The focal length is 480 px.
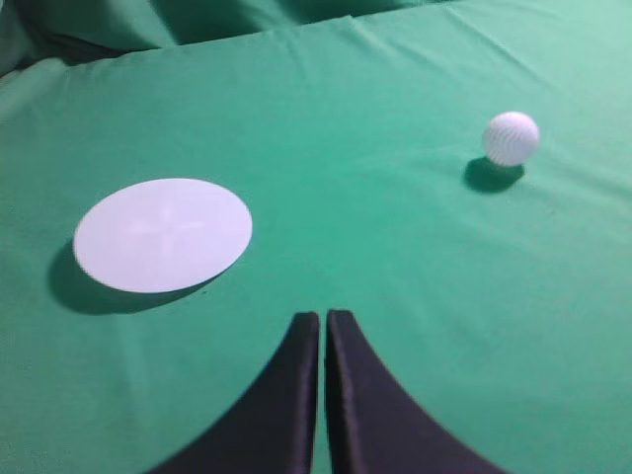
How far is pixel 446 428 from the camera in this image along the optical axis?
226 mm

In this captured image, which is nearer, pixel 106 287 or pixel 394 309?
pixel 394 309

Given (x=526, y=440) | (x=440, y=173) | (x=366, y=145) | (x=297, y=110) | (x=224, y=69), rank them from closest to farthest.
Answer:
(x=526, y=440) → (x=440, y=173) → (x=366, y=145) → (x=297, y=110) → (x=224, y=69)

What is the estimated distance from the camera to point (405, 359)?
25.5 cm

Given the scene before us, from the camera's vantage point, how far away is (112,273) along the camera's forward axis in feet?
1.02

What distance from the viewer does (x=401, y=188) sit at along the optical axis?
369 millimetres

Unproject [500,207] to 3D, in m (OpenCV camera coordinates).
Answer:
(0.129, -0.009, 0.341)

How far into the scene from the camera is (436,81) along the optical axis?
50.2 centimetres

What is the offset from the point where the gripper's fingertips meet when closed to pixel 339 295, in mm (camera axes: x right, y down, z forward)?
(12, 13, 172)

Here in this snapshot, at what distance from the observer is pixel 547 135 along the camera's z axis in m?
0.41

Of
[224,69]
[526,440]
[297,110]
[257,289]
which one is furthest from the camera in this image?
[224,69]

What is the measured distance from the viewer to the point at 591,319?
10.44 inches

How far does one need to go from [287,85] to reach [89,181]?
22.8cm

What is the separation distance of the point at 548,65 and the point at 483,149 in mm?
206

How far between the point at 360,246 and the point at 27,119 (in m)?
0.40

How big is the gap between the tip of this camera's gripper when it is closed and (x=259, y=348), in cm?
15.7

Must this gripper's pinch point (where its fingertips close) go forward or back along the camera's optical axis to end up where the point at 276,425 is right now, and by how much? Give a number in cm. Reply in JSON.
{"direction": "back", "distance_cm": 4.9}

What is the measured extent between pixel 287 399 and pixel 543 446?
0.615 ft

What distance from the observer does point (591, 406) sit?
9.00 inches

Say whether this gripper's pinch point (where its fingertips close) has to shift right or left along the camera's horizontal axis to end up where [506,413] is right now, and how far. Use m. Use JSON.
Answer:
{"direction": "right", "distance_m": 0.087}

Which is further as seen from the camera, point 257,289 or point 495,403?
point 257,289

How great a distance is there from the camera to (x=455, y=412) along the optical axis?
0.23 metres

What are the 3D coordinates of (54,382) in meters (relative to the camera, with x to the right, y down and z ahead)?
(-0.140, 0.087, 0.263)

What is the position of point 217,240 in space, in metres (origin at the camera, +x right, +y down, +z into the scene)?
(-0.068, 0.013, 0.334)

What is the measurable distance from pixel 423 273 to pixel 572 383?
9.8 centimetres

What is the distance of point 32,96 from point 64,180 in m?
0.20

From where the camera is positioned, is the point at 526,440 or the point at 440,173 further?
the point at 440,173
